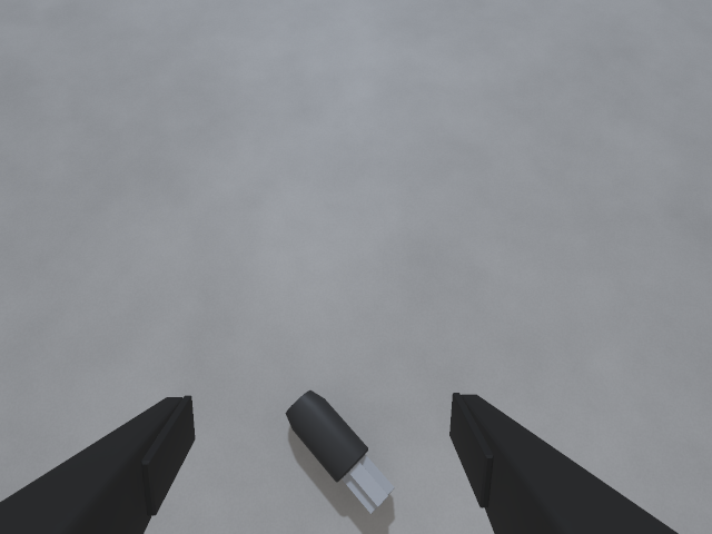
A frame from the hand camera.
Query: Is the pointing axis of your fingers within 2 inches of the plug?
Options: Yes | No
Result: Yes
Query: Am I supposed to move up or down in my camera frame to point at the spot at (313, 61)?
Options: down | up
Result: up
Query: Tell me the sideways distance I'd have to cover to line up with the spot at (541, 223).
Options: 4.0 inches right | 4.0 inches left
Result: 4.0 inches right
